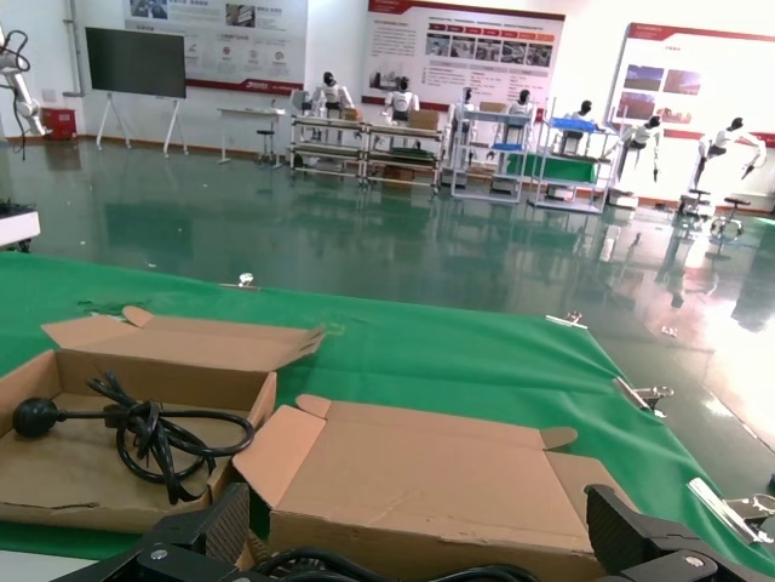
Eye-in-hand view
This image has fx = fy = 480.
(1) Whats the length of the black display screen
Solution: ~125.5 centimeters.
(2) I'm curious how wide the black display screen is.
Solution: ~77.6 centimeters.
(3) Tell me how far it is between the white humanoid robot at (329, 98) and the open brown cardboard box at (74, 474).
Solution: ~676.6 centimeters.
